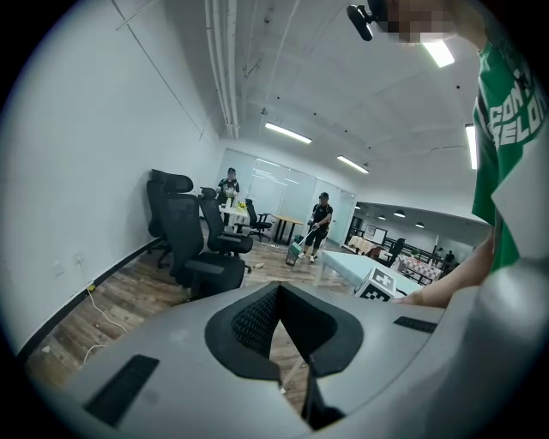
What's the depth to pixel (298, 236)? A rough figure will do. 3.8 metres
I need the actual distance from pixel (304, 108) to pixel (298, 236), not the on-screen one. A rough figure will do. 3.5 metres
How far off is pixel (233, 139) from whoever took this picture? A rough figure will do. 3.5 metres
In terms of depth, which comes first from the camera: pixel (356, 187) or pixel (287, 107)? pixel (287, 107)
